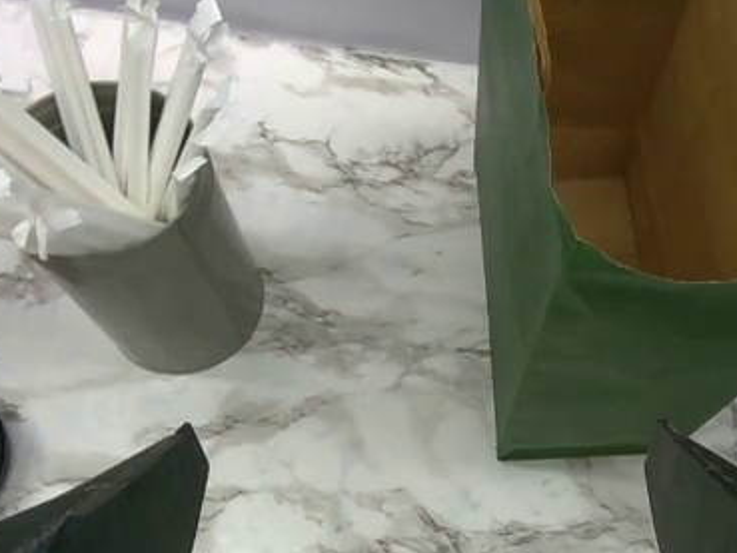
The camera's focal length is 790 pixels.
Comparing point (476, 358) with point (486, 52), the object at greater depth is point (476, 358).
Given point (504, 14) and point (46, 552), the farther one from the lens is point (504, 14).
The image puts point (686, 196) at a depth of 43.5 centimetres.
The estimated distance from point (570, 408) to point (504, 14) is 18.4 centimetres.
In this image, the depth of point (570, 408) is roughly 37.6 centimetres.
